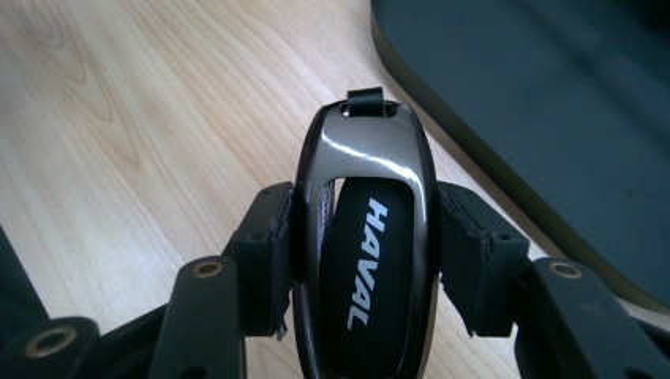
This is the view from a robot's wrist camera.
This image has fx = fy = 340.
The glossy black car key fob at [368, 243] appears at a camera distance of 9cm.
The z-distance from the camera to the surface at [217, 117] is 23cm.
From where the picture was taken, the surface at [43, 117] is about 24cm away.
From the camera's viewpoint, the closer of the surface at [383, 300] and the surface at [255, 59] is the surface at [383, 300].
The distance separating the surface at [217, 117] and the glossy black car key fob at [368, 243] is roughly 18cm.
